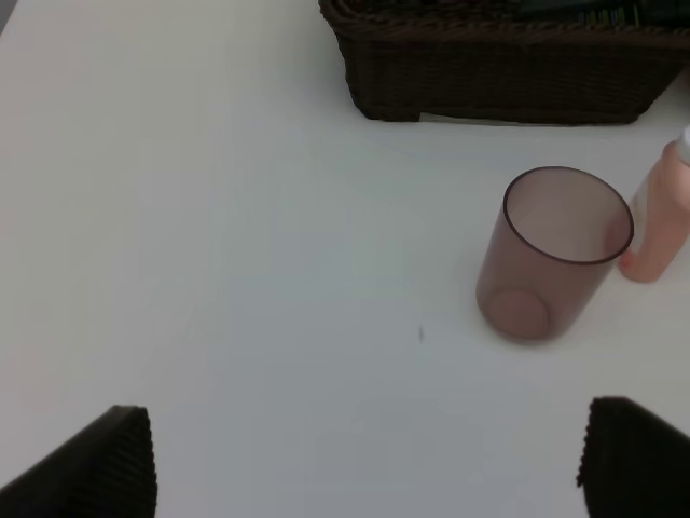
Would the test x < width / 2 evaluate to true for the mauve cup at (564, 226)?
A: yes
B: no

B

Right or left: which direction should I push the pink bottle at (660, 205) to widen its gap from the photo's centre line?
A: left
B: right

B

